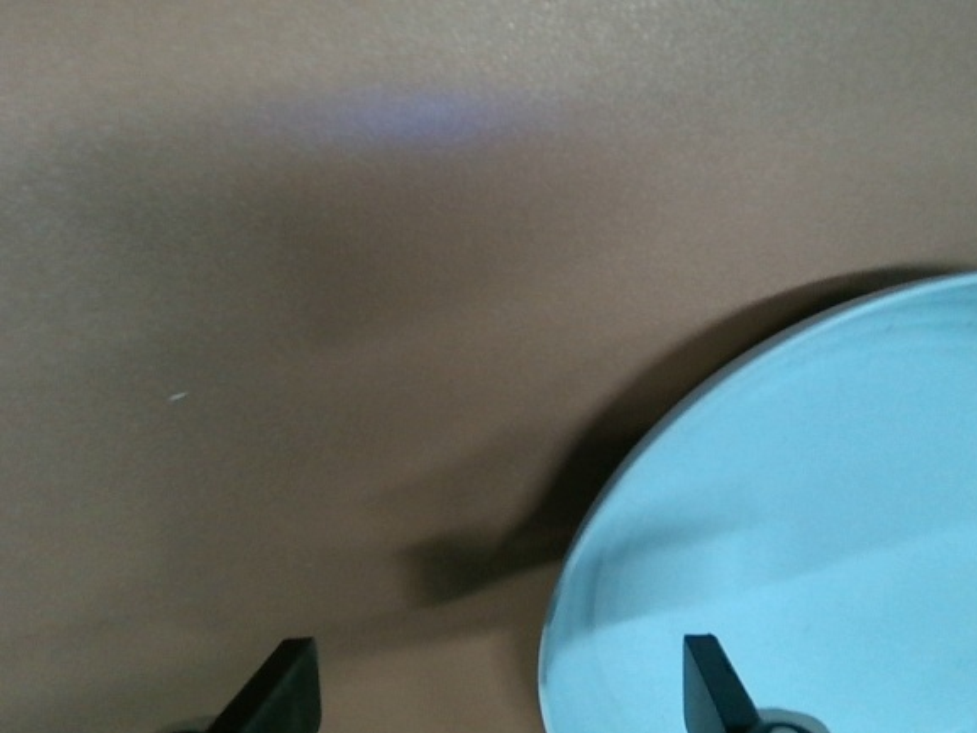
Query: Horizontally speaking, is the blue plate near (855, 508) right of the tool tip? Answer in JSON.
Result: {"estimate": true}
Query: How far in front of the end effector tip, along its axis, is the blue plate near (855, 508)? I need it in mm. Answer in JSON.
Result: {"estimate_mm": 13}
